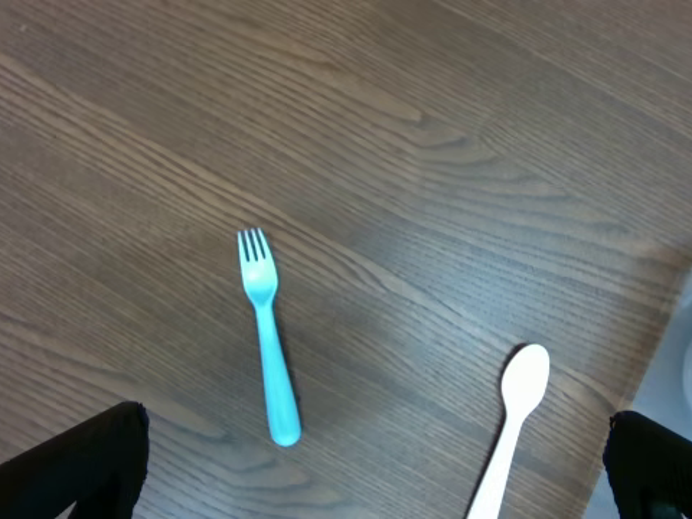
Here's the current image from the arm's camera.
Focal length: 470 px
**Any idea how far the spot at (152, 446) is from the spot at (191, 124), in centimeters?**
24.2 centimeters

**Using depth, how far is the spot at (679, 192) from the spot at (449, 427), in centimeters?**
26.1 centimeters

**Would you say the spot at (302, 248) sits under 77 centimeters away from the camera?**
Yes

